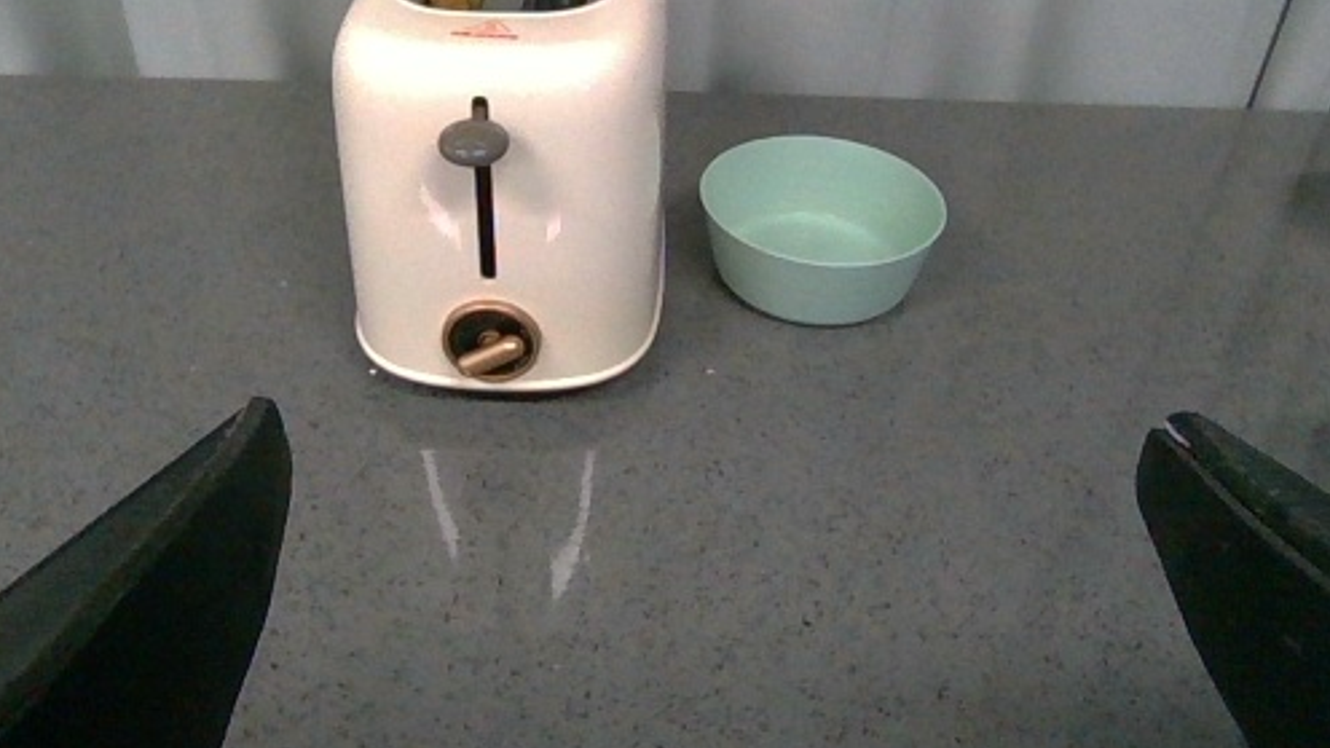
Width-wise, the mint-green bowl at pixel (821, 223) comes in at 11.3 cm.
